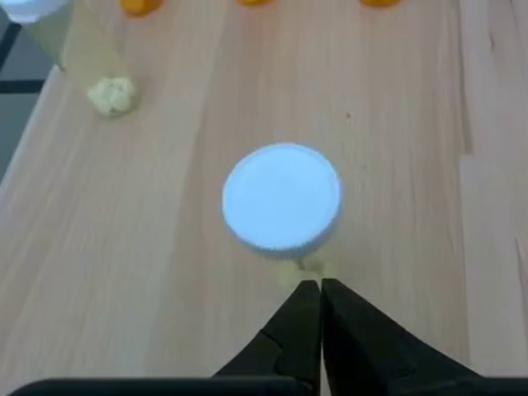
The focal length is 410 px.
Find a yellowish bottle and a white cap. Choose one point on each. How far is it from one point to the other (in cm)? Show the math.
Yellowish bottle: at (56, 19), depth ~ 14.2 cm
White cap: at (282, 193), depth ~ 8.9 cm
Difference in the image plane ~ 10.3 cm
Depth difference = 14.2 - 8.9 = 5.3 cm
Distance = sqrt(difference in the image plane**2 + depth difference**2) = sqrt(10.3**2 + 5.3**2) = 11.6 cm
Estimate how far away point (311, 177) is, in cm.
8.9
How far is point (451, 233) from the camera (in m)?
0.141
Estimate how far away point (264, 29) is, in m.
0.196
